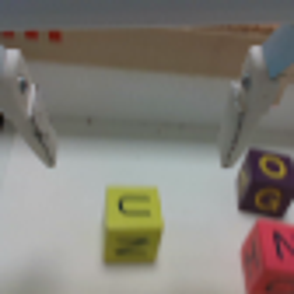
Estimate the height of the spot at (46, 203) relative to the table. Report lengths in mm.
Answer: 0
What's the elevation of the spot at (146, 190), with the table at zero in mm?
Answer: 37
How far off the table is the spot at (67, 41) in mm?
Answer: 89
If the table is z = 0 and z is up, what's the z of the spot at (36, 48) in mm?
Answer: 82
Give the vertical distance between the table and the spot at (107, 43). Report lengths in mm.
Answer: 91
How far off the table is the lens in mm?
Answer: 219
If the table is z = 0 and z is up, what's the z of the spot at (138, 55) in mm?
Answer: 83
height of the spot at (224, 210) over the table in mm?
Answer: 0
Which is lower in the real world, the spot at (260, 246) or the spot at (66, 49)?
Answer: spot at (260, 246)
